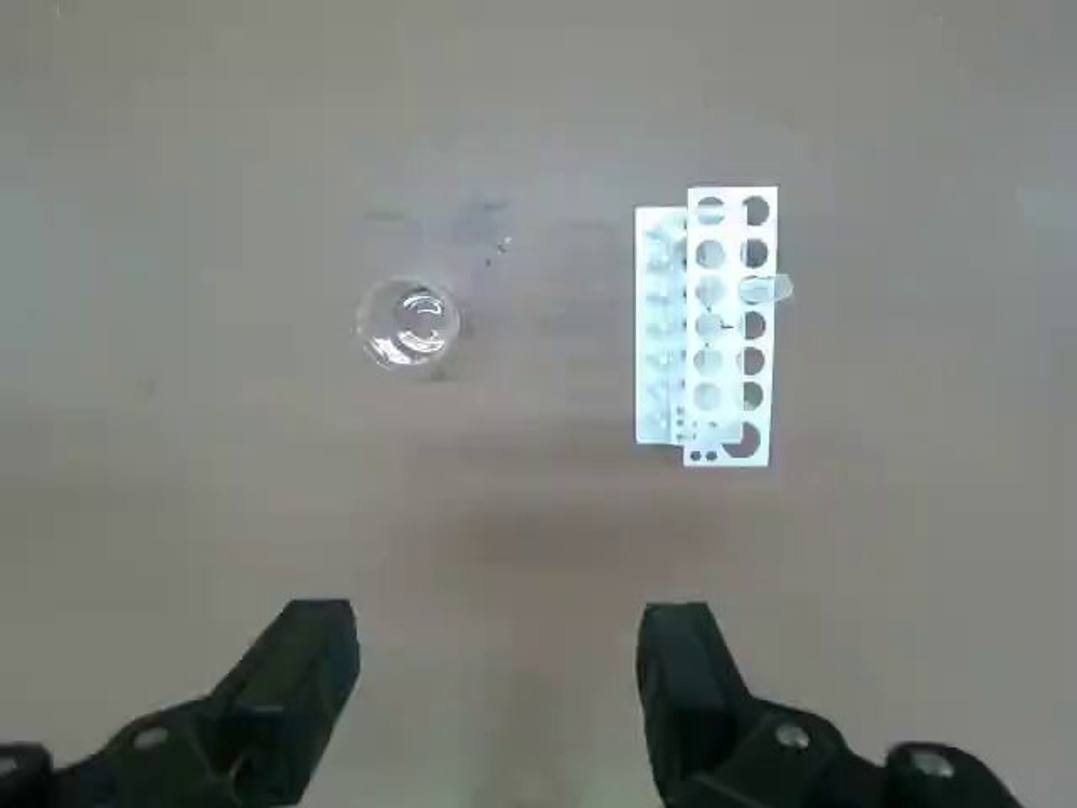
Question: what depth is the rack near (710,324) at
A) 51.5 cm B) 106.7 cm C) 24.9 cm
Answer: A

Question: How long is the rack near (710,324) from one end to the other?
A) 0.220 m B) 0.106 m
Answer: A

